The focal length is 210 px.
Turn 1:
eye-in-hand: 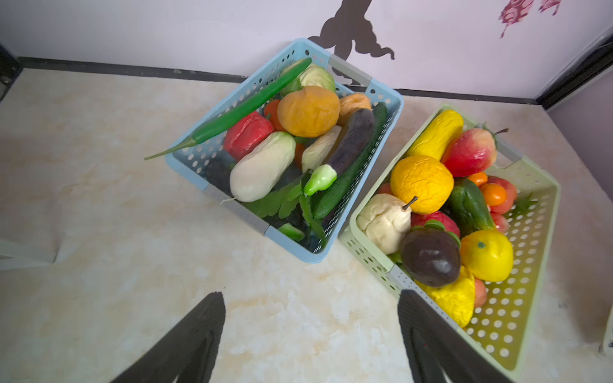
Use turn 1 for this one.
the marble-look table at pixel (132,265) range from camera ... 258 mm
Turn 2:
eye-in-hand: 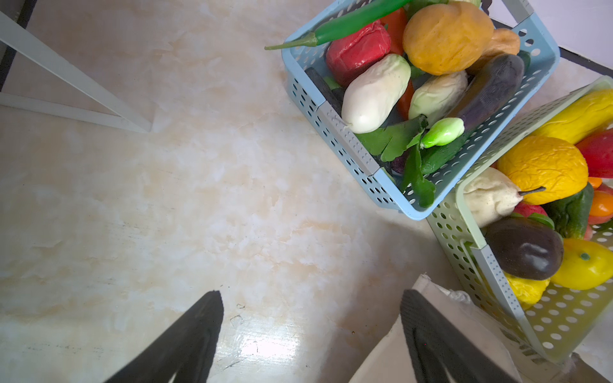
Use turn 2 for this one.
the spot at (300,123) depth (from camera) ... 282 mm
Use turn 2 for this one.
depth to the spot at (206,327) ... 88 mm
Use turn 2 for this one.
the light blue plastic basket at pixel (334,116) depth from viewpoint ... 202 mm
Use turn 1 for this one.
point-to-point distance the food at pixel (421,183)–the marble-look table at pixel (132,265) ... 360 mm
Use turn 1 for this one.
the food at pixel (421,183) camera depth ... 256 mm
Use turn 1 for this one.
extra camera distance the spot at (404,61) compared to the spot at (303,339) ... 218 mm
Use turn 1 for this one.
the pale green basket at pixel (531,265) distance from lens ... 267 mm
